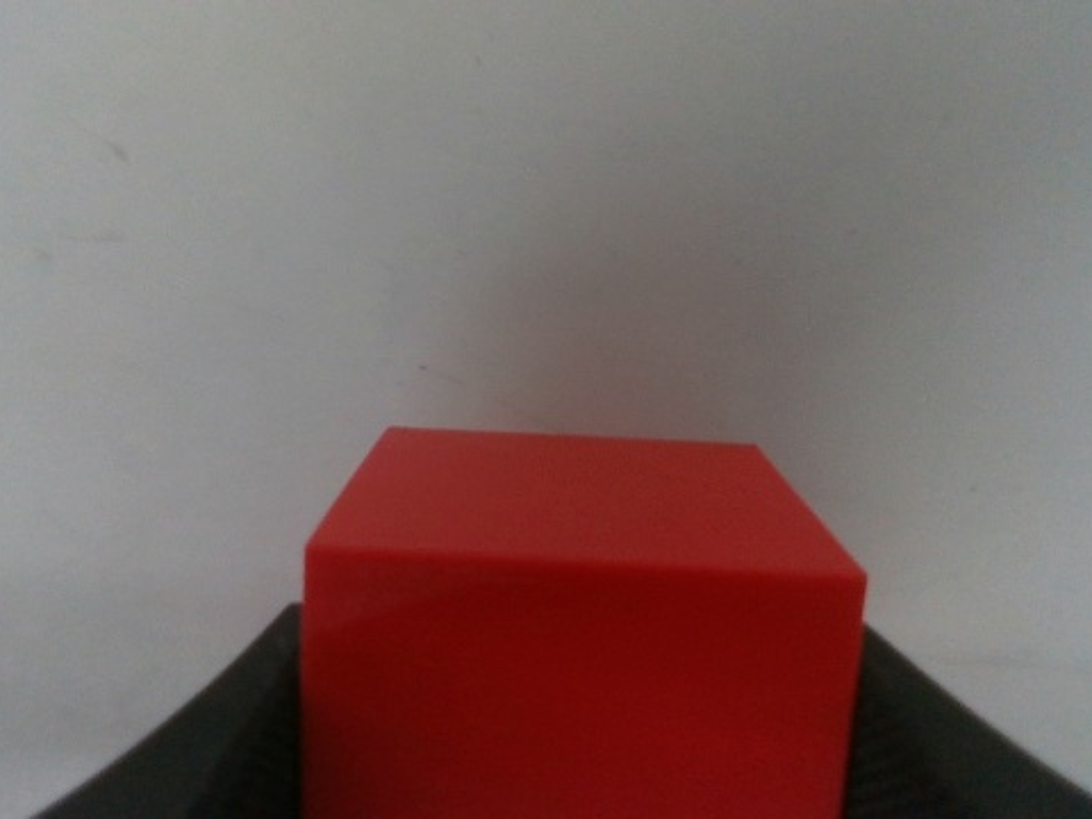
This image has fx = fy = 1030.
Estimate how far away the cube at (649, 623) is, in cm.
9.0
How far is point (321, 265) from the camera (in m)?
0.150
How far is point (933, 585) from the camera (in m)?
0.153
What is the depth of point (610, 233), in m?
0.147
